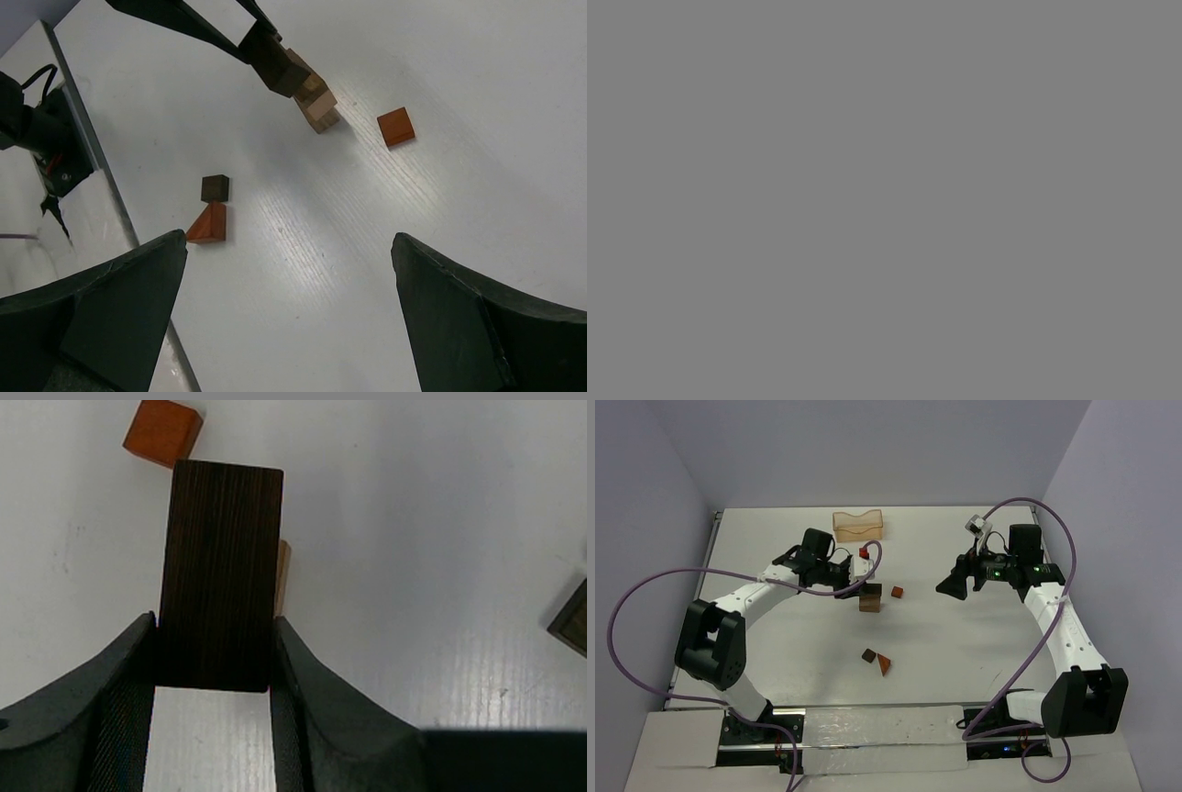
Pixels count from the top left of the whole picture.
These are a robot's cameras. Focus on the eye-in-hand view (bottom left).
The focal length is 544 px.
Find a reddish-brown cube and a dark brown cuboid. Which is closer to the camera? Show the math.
Reddish-brown cube: pixel (162, 429), depth ≈ 26.5 cm
Dark brown cuboid: pixel (221, 568), depth ≈ 14.1 cm
Comparison: 14.1 < 26.5
Closer: dark brown cuboid
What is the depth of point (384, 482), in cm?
25.8
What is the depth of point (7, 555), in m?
0.290
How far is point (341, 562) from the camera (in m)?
0.259
